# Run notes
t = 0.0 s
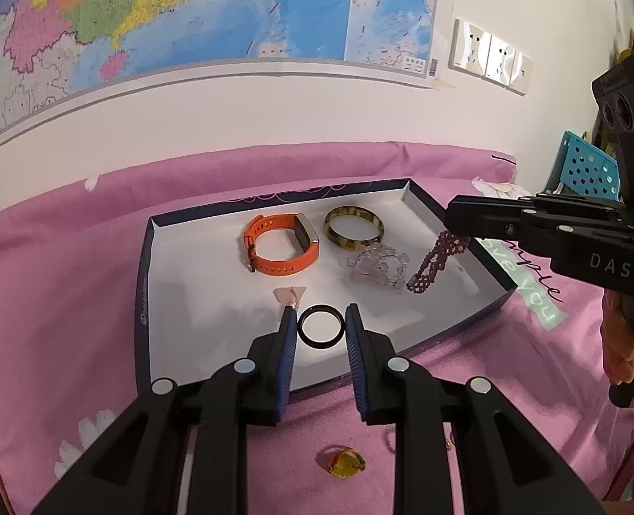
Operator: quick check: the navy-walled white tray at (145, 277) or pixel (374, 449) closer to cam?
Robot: pixel (374, 449)
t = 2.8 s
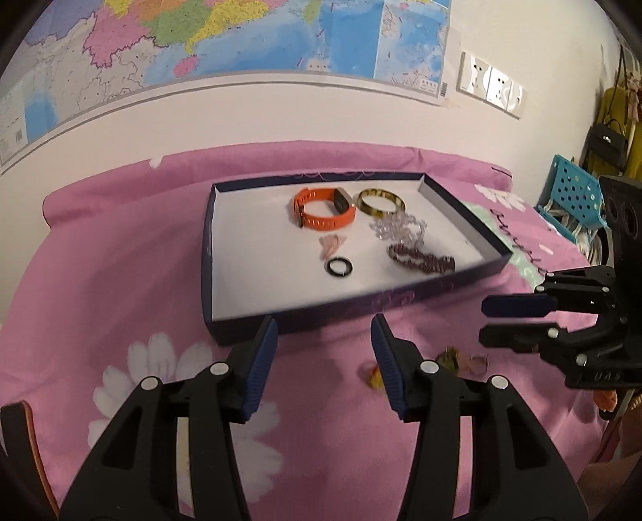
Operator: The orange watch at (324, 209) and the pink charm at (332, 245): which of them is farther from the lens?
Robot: the orange watch
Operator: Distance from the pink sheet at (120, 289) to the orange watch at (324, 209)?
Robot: 23.1 cm
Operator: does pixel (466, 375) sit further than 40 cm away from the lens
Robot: nope
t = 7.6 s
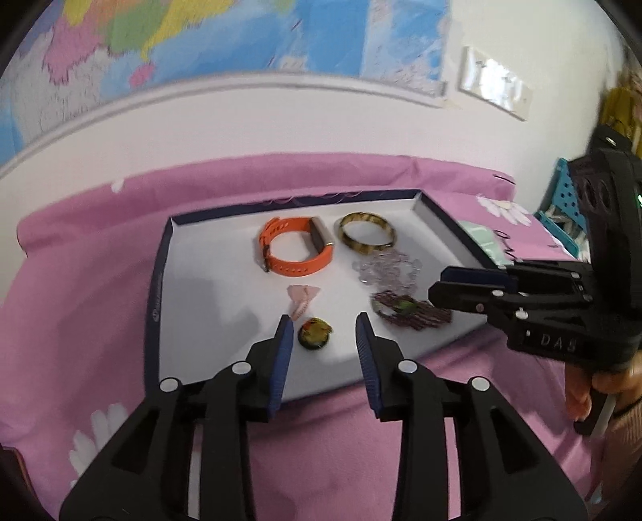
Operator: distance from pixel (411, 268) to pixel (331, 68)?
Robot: 25.9 cm
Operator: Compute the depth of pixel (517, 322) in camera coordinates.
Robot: 9.2 cm
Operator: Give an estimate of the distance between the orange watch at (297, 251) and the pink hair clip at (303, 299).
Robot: 5.5 cm
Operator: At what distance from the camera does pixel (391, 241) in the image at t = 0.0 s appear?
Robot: 27.3 cm
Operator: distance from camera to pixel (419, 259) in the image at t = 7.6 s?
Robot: 24.1 cm
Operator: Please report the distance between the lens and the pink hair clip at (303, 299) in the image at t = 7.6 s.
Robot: 18.9 cm
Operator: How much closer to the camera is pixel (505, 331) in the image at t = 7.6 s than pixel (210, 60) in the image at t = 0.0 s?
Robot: 12.8 cm
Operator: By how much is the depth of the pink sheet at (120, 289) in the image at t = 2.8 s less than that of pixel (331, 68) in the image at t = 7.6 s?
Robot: 7.7 cm
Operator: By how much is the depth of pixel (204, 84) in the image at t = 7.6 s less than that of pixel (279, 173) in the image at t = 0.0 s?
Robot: 11.9 cm
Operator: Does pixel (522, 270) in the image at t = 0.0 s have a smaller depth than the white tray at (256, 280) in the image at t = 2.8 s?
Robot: nope
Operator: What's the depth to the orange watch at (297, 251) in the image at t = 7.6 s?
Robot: 22.7 cm
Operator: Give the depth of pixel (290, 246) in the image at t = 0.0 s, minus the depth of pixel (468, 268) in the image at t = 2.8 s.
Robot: 6.3 cm
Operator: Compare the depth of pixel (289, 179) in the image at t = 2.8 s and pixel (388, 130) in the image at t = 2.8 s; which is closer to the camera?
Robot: pixel (289, 179) in the image at t = 2.8 s
